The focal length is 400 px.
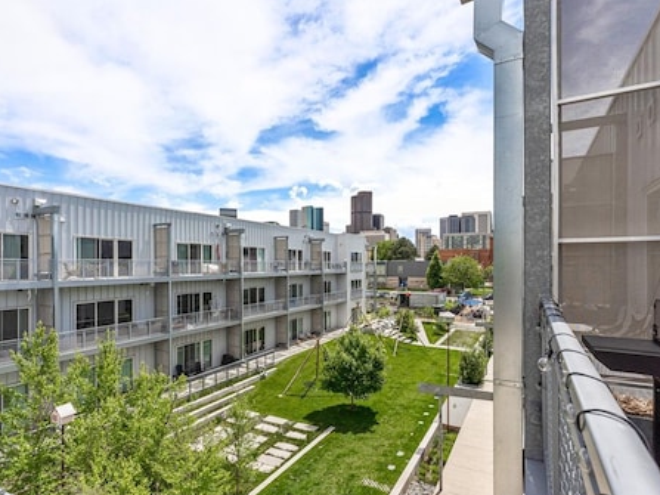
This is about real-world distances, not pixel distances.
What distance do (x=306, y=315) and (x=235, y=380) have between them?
32.3 feet

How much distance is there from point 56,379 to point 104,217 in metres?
8.20

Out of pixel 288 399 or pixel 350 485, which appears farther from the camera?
pixel 288 399

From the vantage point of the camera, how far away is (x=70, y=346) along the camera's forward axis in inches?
508

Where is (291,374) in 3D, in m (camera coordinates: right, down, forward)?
(-1.87, 6.13, 18.86)

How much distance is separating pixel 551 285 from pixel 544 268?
136mm

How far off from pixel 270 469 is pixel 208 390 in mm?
6102

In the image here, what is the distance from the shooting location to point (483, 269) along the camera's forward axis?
55.5m

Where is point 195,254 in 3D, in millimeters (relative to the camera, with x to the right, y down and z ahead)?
(-6378, 394, 18670)

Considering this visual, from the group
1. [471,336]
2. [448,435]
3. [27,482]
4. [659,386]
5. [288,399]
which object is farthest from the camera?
[471,336]

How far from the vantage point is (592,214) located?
115 inches

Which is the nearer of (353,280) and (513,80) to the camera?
(513,80)

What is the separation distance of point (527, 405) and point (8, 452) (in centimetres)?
946

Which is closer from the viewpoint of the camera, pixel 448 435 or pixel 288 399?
pixel 448 435

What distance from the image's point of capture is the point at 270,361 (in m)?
20.6

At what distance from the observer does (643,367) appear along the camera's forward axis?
207cm

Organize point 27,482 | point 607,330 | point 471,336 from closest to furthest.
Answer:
1. point 607,330
2. point 27,482
3. point 471,336

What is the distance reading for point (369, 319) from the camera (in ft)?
90.7

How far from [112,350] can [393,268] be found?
56882mm

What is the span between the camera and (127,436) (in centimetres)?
729

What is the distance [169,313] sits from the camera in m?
16.0

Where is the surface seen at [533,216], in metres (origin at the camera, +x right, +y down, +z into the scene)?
(1.49, -0.22, 3.01)

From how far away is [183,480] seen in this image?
741 cm
